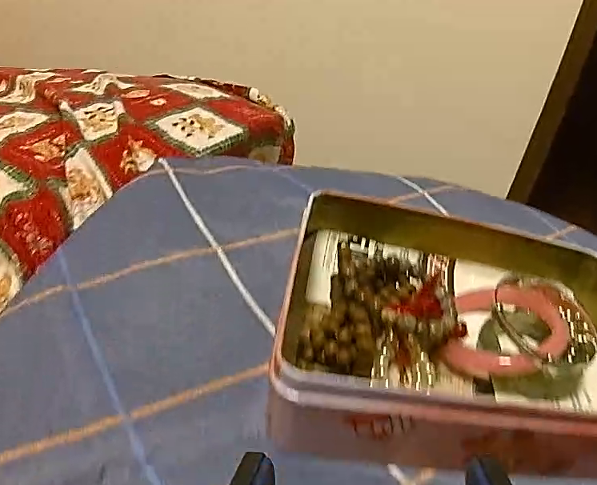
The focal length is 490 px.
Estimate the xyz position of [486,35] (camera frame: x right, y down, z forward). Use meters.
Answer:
(0.475, -0.580, 1.183)

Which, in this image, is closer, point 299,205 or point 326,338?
point 326,338

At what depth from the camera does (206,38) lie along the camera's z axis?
1401 mm

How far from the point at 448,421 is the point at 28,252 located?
0.868 feet

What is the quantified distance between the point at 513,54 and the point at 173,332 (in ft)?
4.16

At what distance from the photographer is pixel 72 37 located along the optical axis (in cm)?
149.4

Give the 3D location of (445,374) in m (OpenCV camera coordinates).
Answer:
(0.074, 0.066, 0.236)

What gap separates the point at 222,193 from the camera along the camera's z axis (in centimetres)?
34.3

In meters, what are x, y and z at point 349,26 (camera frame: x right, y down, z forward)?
(0.121, -0.607, 1.280)

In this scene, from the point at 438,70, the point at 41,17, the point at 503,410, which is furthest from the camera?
the point at 41,17

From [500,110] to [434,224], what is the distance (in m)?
1.15

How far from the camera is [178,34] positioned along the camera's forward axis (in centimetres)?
141.3

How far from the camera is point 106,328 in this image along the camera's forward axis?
0.747 feet

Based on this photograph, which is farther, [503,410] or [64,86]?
[64,86]

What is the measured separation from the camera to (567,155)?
104.10 inches

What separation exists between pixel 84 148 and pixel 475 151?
47.55 inches

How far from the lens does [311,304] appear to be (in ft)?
0.88

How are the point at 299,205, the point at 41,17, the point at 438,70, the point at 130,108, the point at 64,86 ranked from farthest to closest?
the point at 41,17 > the point at 438,70 > the point at 64,86 > the point at 130,108 > the point at 299,205

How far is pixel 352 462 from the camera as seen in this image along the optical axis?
18.9 cm

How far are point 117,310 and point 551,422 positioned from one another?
0.21m

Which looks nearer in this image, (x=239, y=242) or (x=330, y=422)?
(x=330, y=422)

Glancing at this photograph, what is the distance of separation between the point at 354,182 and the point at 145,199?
0.17 meters

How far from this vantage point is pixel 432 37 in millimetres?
1231
